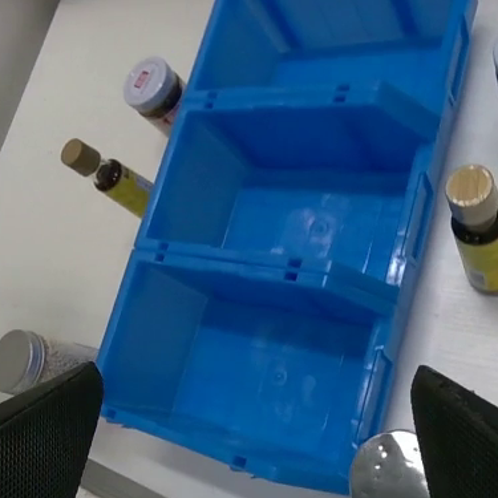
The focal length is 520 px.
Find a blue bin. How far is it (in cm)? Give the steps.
Position in the image: (249, 348)
Edges: (156, 183), (422, 247)
Span in pixels = √((422 − 156)² + (247 − 183)²) = 274 px
Actual span ≈ 25.0 cm
Distance = focal length × actual span / span in pixels = 520 × 25.0 / 274 = 47.4 cm
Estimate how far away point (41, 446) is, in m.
0.112
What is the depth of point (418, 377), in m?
0.144
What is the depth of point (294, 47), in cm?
59.0
